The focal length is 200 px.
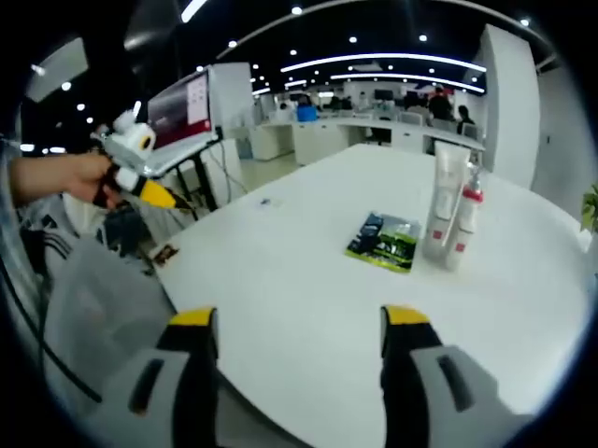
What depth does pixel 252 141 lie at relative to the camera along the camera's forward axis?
366.6 cm

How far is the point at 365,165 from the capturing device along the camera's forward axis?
0.708m

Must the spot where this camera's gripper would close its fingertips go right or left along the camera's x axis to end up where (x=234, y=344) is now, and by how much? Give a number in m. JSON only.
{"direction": "left", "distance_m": 0.091}

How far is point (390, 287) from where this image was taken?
0.246 m

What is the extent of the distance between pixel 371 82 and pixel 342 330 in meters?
6.132

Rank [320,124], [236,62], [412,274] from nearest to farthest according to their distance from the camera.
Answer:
[412,274], [320,124], [236,62]

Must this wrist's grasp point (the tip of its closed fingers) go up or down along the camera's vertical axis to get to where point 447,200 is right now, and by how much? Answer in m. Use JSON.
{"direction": "up", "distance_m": 0.088}

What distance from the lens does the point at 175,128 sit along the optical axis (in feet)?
1.675

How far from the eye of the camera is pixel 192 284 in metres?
0.286

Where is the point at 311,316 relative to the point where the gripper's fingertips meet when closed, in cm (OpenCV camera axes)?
(0.4, 6.5, 10.0)

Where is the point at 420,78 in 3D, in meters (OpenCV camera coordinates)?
(3.360, -3.973, 3.497)

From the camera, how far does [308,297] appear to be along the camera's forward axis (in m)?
0.255

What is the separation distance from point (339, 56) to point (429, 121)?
318.7 cm

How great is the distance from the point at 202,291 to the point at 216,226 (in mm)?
197

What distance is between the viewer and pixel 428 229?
0.272m

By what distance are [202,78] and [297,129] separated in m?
2.634

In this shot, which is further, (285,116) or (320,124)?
(285,116)

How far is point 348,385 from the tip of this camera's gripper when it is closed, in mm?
122

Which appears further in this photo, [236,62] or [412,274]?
[236,62]

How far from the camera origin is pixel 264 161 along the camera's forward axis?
12.334 feet

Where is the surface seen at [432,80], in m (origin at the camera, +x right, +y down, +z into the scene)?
(3.622, -3.870, 3.312)

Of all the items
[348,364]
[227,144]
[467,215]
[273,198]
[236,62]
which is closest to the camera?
[348,364]

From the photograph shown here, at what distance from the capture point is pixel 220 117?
12.250 feet

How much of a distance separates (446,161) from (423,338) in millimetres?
267

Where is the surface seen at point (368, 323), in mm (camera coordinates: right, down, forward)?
(85, 124, 207)

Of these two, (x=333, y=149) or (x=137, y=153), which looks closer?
(x=137, y=153)

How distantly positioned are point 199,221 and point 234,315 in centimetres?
31.5
